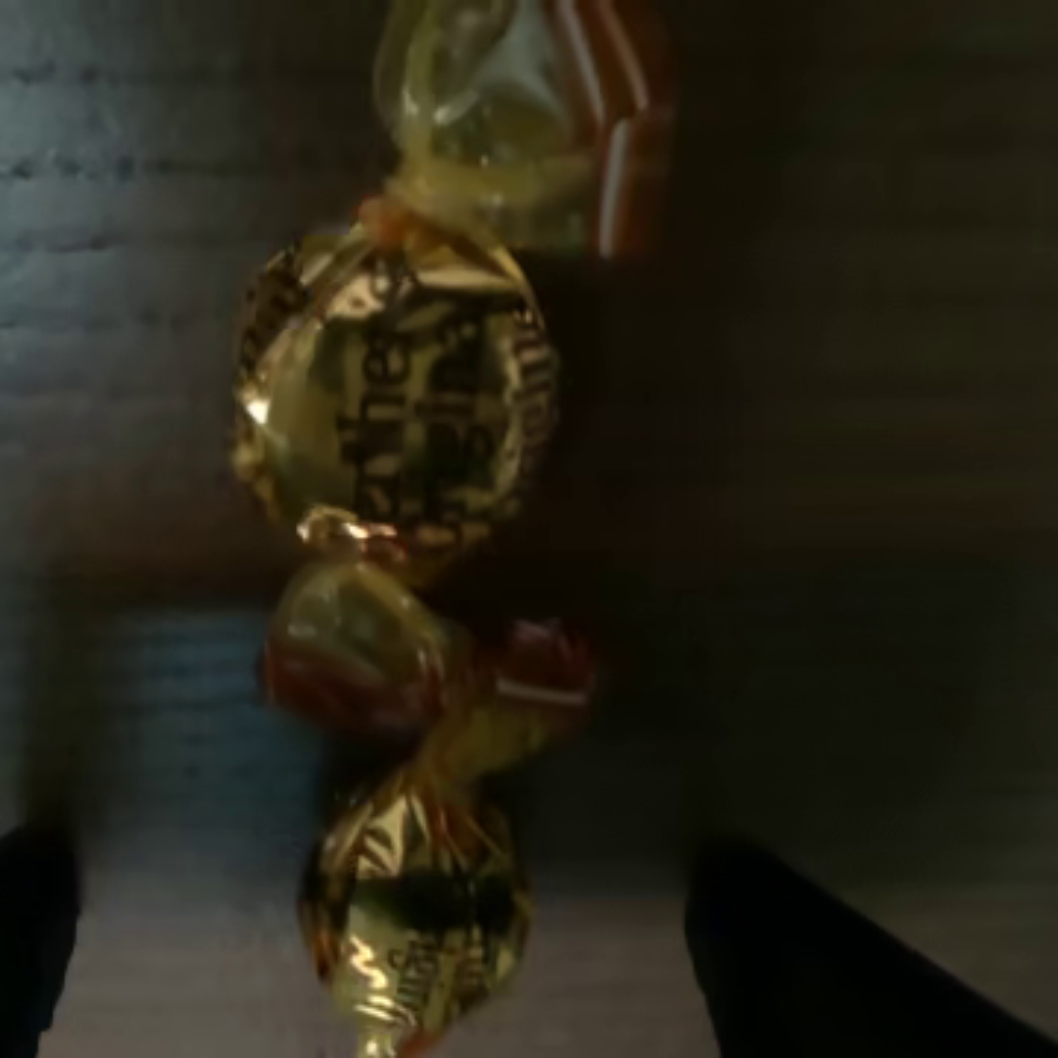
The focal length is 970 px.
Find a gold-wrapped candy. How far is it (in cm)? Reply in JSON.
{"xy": [401, 365], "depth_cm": 5.7}
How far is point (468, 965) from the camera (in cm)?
7.9
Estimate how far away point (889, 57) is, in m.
0.065
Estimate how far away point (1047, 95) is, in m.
0.067
